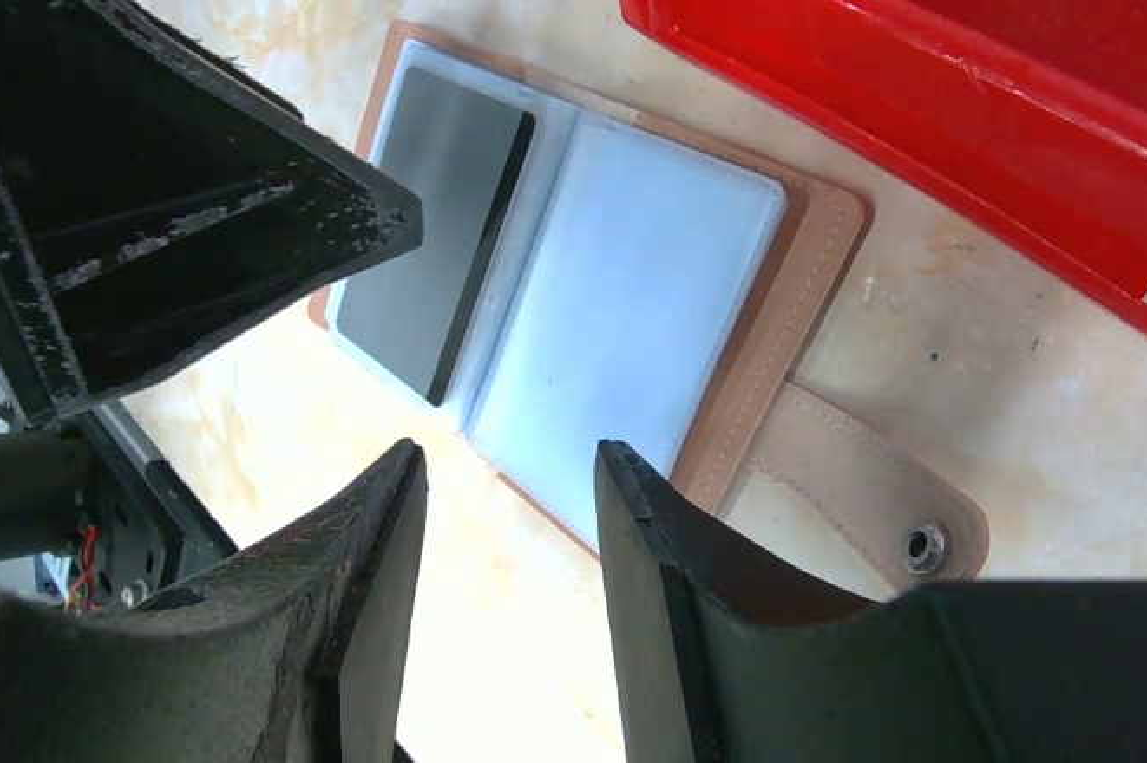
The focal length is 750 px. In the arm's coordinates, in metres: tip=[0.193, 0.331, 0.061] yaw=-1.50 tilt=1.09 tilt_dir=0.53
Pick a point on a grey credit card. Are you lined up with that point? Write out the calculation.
Grey credit card: at (458, 137)
Where the gripper would land if lowered vertically: (640, 442)
Offset right in the image ≈ -0.047 m
Offset up in the image ≈ 0.082 m
Image right, in the arm's axes = (cos(yaw), sin(yaw)) = (cos(-1.50), sin(-1.50)) = (0.071, -0.997)
Image up, in the arm's axes = (-sin(yaw), cos(yaw)) = (0.997, 0.071)
Move = offset right × image right + offset up × image up = -0.047 × (0.071, -0.997) + 0.082 × (0.997, 0.071) = (0.078, 0.053) m
New position = tip + move = (0.193, 0.331) + (0.078, 0.053) = (0.271, 0.384) m
Length of the move = √(0.078² + 0.053²) = 0.094 m
Lined up (within 0.02 m)? 0.094 ≥ 0.02, so no
